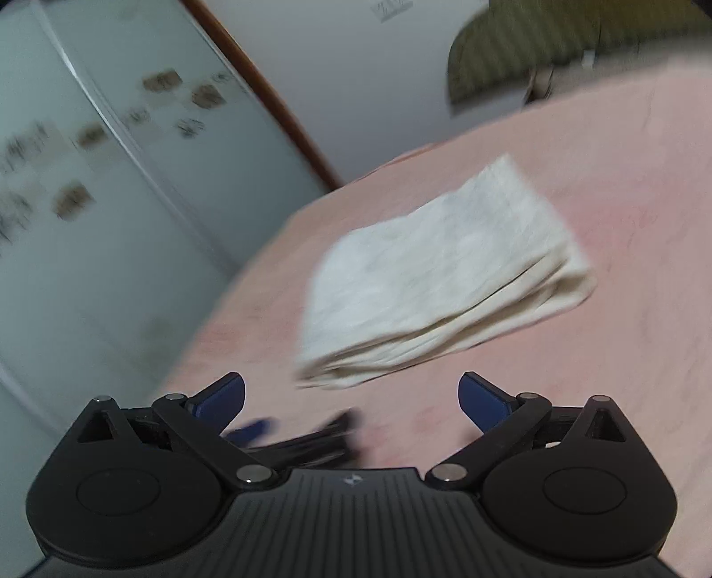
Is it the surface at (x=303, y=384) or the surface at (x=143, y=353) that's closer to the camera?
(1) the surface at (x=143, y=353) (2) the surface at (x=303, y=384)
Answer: 2
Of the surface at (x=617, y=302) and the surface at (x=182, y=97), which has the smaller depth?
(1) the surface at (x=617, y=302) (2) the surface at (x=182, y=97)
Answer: 1
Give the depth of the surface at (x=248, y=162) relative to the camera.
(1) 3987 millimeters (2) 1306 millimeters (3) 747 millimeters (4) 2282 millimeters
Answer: 2
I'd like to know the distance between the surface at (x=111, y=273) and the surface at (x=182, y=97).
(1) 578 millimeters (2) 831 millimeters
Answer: 2
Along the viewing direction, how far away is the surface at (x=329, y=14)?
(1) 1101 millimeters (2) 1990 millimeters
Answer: 1
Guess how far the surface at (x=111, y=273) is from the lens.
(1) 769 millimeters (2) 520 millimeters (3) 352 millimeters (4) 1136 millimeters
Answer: 1
